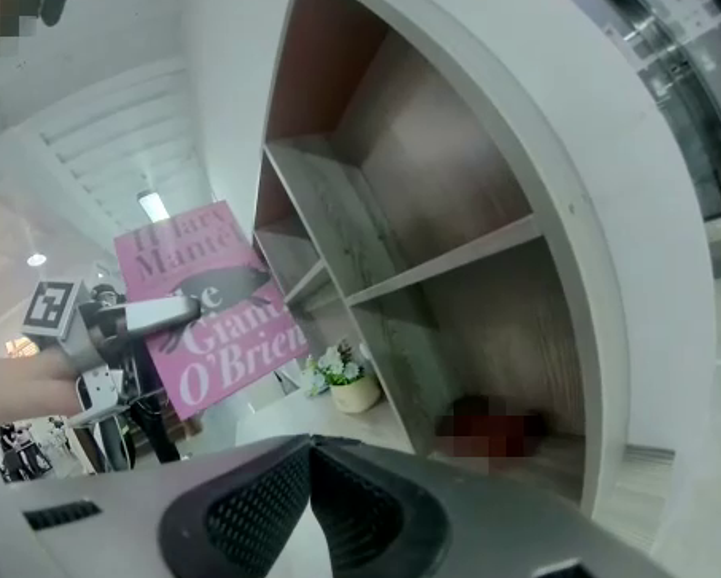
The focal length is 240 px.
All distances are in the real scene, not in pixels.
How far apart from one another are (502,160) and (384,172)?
17.5 cm

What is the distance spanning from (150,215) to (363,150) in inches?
114.58

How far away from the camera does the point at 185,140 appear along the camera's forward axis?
1.648 m

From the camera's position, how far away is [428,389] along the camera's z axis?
0.364 m

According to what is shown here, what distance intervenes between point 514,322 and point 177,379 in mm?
386

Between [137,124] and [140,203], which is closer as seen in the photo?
[137,124]

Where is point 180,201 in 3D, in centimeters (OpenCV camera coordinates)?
(-207.4, -111.1, 228.7)

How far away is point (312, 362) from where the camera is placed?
23.86 inches

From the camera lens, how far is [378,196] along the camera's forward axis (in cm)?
38.3

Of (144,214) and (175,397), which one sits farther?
(144,214)

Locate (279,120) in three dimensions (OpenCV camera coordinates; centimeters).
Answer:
(-10.4, -24.3, 29.4)

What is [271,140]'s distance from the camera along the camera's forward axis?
327 millimetres

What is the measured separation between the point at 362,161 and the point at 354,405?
530mm

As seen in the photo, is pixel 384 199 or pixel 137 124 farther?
pixel 137 124

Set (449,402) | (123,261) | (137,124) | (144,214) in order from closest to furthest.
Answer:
1. (123,261)
2. (449,402)
3. (137,124)
4. (144,214)

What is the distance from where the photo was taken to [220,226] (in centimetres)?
27.4

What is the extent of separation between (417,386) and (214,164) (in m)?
1.732

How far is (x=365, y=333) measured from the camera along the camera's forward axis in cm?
33.0

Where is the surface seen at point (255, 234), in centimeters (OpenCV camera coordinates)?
(-27.4, -15.0, 59.2)

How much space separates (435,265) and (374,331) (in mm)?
176

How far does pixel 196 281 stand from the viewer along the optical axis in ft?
0.758

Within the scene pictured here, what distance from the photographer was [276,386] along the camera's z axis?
6.937ft

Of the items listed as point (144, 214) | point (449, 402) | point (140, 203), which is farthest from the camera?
point (144, 214)
